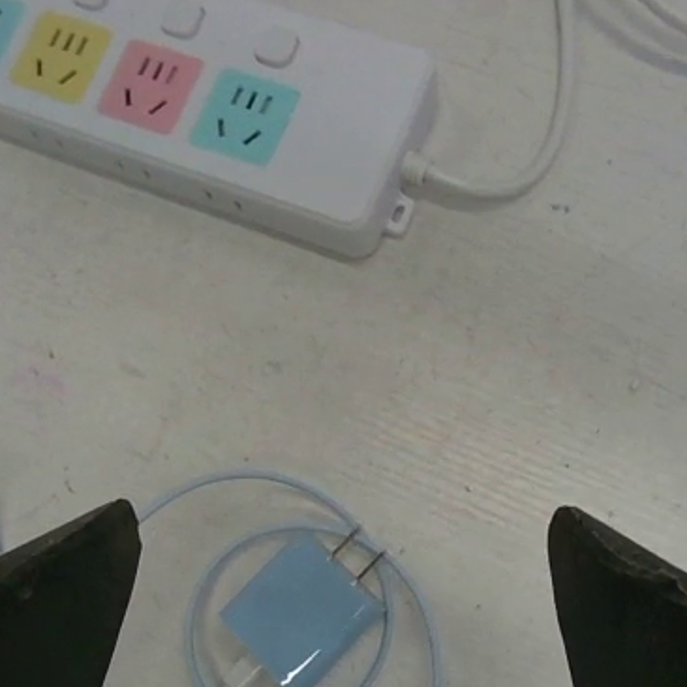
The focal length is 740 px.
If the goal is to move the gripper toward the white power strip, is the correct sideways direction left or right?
left
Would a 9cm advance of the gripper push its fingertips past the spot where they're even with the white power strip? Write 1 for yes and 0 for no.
0
